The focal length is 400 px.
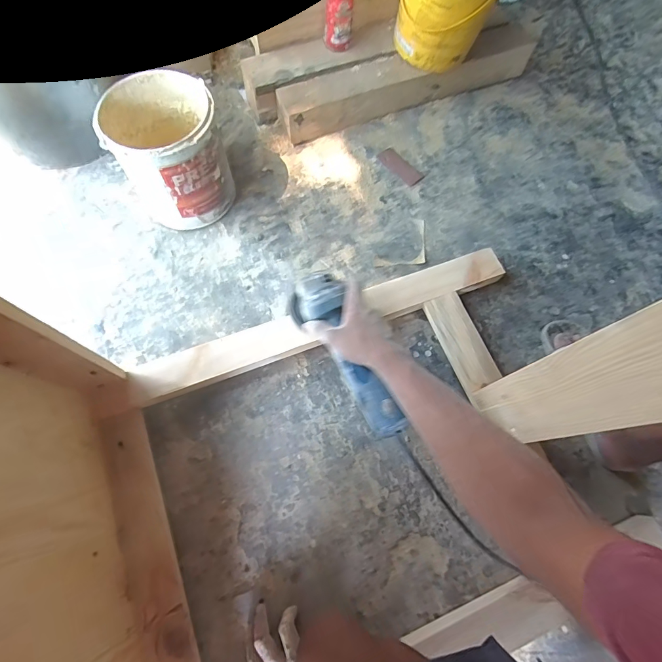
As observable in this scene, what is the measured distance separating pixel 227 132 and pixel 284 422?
629 millimetres

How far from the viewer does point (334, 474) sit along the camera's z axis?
62.3 centimetres

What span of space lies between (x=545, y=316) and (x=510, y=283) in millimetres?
87

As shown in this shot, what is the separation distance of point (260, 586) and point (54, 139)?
0.851m

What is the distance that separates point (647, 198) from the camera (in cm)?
84.2

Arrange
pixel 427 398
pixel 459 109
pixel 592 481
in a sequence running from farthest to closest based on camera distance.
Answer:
pixel 459 109, pixel 592 481, pixel 427 398

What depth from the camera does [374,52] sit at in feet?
2.742

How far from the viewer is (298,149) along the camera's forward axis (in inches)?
33.39

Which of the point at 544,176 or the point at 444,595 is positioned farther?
the point at 544,176

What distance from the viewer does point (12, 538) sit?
380 mm

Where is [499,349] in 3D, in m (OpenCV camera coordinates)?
(0.302, 0.033, 0.710)

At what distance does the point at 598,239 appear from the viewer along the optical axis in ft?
2.625

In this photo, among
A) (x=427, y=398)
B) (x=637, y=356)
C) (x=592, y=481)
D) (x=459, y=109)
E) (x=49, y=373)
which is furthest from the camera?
(x=459, y=109)

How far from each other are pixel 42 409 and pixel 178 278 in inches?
12.76

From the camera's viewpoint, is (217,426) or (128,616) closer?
(128,616)

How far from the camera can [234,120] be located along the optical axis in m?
0.869

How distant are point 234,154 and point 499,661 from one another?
0.908 m

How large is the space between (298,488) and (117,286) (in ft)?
1.587

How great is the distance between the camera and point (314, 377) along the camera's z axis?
26.74 inches

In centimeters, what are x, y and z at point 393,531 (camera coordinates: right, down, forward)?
(9.4, 30.3, 59.8)

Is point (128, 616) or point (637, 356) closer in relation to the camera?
point (637, 356)

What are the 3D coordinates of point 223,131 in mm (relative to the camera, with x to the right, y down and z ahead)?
(-232, -430, 855)

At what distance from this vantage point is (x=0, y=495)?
1.262 ft
